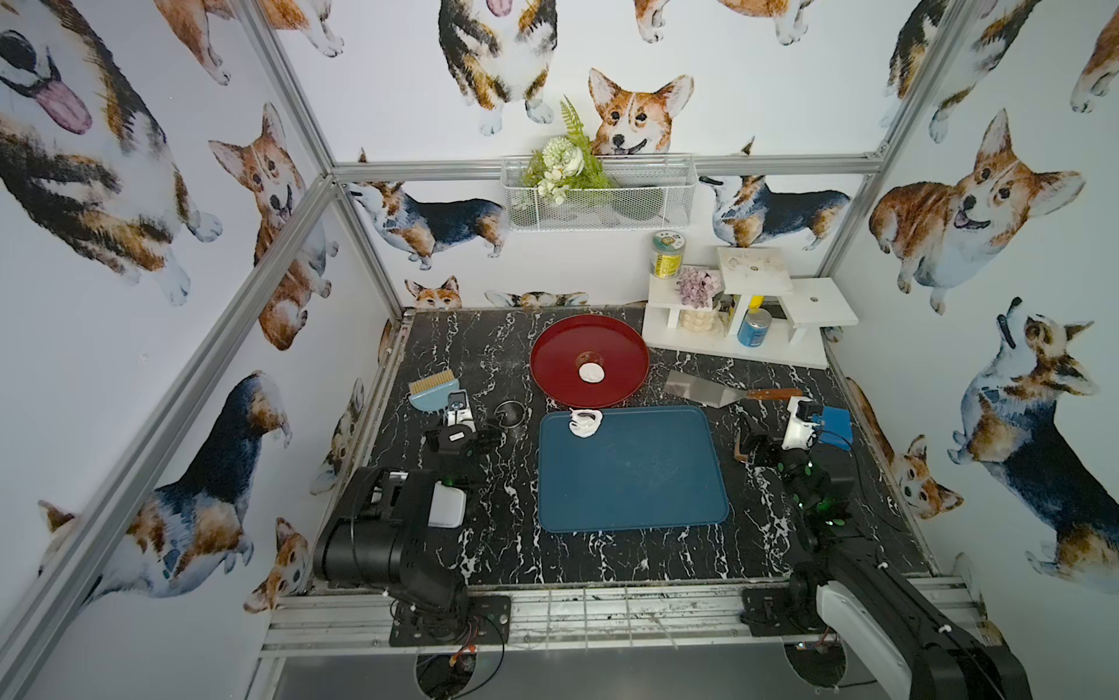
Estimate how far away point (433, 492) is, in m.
0.526
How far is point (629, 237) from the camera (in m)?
1.100
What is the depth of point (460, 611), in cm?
66.8
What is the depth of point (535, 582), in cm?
79.4
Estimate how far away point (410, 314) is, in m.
1.252
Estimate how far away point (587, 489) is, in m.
0.901
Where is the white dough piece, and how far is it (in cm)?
(584, 423), 98.3 cm
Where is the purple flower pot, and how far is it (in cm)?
(700, 290), 96.6 cm
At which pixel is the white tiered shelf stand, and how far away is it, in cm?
(751, 307), 108.2 cm
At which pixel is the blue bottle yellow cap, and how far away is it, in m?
(754, 327), 1.082 m
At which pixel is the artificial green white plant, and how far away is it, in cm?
(563, 163), 80.1 cm
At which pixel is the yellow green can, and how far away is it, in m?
(667, 248), 1.032 m
